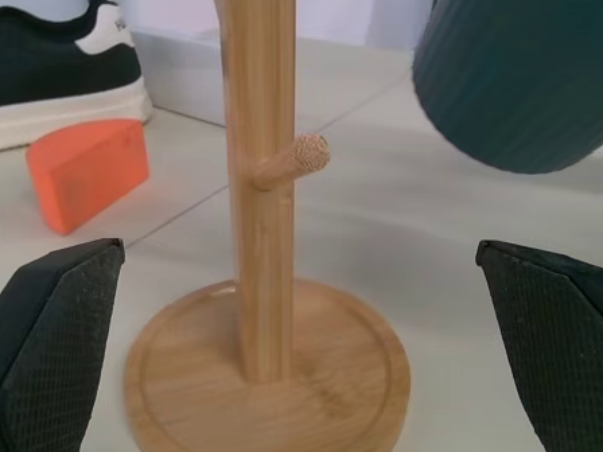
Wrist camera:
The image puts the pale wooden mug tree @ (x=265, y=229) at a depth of 7 inches.
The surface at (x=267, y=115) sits 7 inches from the camera.
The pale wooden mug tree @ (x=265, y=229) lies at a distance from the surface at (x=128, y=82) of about 14 inches.
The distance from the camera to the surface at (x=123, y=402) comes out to 9 inches.
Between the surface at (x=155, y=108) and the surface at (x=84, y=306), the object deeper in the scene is the surface at (x=155, y=108).
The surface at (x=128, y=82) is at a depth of 19 inches.
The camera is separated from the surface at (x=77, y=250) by 3 inches.
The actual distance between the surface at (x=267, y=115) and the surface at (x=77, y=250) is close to 4 inches.
